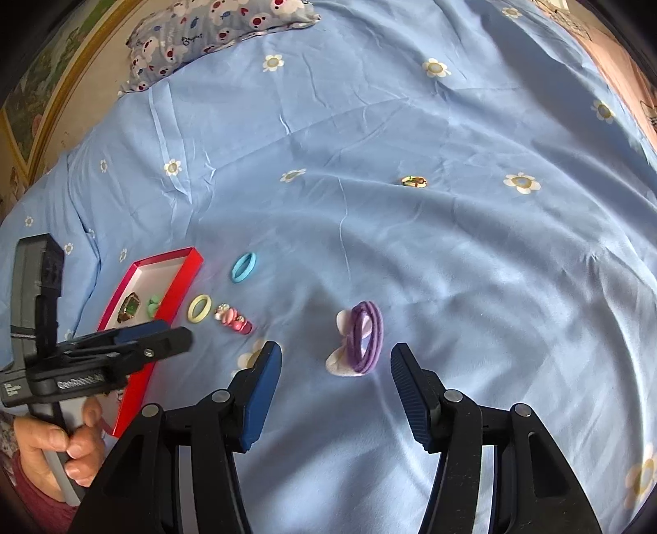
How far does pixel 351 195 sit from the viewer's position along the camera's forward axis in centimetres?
27.9

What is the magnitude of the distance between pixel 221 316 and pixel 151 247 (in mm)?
436

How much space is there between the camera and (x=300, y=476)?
0.371 ft

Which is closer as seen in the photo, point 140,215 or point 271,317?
point 271,317

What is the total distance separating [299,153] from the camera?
0.407m

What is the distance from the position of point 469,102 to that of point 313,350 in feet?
1.442

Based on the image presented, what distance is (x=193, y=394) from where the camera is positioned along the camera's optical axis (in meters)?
0.190

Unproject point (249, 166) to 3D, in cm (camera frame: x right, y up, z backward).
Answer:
(-16.8, 23.0, -44.7)

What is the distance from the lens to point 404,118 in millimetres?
340

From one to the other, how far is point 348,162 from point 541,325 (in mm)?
324

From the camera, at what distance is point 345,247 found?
23.1 cm

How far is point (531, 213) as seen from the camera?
169 mm

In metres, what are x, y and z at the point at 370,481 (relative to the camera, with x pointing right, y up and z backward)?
(0.019, -0.103, -0.100)

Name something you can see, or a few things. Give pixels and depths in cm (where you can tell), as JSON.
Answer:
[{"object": "watch", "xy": [130, 307], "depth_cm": 32.0}, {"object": "blue flowered bedsheet", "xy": [451, 255], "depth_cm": 18.3}, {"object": "patterned pillow", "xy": [214, 29]}, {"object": "purple hair tie", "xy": [365, 343]}]

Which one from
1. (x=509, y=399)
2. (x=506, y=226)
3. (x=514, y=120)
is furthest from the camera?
(x=514, y=120)

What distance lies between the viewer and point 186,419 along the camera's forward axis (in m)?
0.061

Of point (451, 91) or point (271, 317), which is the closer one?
point (271, 317)

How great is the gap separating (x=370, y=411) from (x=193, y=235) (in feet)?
1.418
